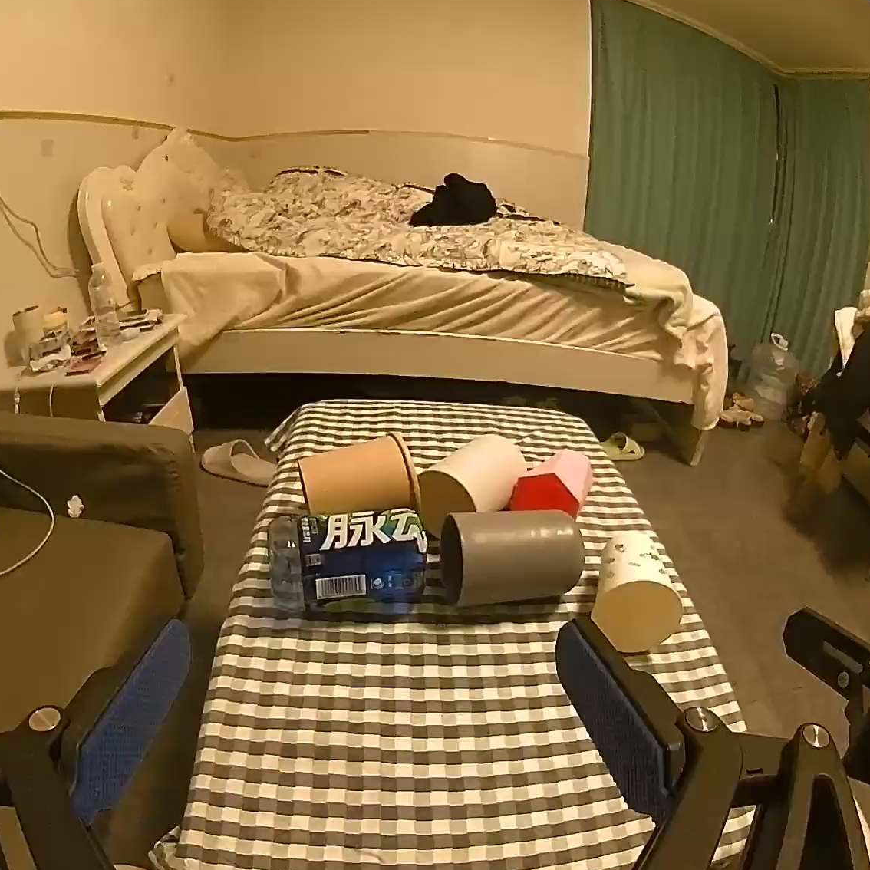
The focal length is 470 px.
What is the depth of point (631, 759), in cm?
6.7
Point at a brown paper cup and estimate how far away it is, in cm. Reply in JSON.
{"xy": [365, 474], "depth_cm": 37.4}
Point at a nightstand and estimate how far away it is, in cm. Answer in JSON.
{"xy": [105, 387], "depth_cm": 89.1}
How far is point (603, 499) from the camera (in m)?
0.466
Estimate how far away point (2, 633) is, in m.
0.510
